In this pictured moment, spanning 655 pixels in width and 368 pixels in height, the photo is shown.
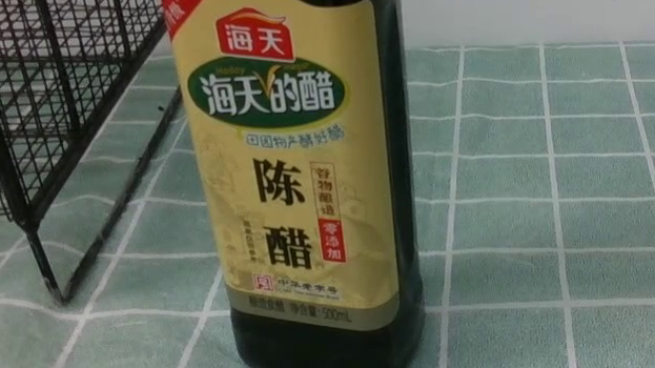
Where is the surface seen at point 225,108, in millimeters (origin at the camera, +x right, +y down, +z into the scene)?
(-28, -21, 275)

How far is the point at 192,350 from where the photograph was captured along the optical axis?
371 mm

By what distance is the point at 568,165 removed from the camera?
45.2 centimetres

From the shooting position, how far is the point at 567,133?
480 mm

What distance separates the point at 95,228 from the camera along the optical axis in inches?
17.72

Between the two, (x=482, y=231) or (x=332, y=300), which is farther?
(x=482, y=231)

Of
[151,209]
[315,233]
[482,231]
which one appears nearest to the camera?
[315,233]

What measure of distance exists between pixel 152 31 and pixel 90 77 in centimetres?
5.0

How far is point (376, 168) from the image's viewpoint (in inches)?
11.06

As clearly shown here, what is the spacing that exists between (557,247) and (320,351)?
12.6 centimetres

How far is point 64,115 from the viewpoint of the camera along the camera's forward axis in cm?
46.6

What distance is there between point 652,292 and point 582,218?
58mm

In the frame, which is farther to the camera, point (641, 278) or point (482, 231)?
point (482, 231)

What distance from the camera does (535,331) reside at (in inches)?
13.97

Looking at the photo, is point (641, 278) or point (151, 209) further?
point (151, 209)

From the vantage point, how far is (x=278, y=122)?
272 millimetres

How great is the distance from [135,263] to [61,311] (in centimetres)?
3.8

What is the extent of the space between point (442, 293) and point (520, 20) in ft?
0.79

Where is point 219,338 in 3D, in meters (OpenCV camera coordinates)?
(-0.041, 0.060, 0.377)

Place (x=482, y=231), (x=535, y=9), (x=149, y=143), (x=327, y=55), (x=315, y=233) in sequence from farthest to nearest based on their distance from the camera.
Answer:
(x=535, y=9), (x=149, y=143), (x=482, y=231), (x=315, y=233), (x=327, y=55)

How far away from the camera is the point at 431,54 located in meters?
0.58

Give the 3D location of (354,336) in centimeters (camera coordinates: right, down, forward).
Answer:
(0.9, 5.1, 31.8)

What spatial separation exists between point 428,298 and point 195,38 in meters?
0.16
